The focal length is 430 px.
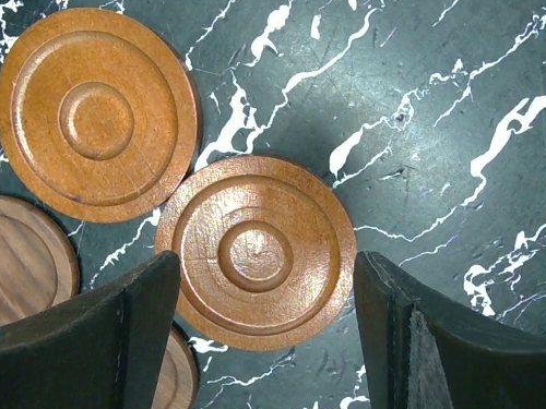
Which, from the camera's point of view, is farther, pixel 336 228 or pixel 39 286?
pixel 39 286

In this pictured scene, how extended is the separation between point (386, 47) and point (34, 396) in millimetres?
205

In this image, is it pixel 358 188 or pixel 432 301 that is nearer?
pixel 432 301

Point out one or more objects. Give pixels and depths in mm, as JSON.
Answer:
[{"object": "ringed brown coaster", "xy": [257, 253], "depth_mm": 234}]

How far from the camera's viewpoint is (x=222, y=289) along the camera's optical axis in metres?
0.238

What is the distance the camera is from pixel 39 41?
221mm

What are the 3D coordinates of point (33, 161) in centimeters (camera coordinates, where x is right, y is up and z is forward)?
(-12.9, 2.3, 23.4)

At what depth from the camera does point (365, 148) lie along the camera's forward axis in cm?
22.3

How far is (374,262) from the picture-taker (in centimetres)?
12.6

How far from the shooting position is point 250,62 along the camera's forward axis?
222 millimetres

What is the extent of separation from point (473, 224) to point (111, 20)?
0.212 metres

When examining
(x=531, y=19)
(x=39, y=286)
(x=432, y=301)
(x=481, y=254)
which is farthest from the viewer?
(x=39, y=286)

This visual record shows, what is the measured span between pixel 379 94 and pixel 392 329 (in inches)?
5.82

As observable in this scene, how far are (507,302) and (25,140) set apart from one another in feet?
0.904

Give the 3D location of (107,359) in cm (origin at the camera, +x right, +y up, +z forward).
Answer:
(-3.3, -3.1, 8.7)

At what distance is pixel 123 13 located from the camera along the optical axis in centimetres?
22.4

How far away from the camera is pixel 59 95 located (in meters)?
0.228

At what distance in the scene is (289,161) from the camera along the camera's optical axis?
0.724 feet
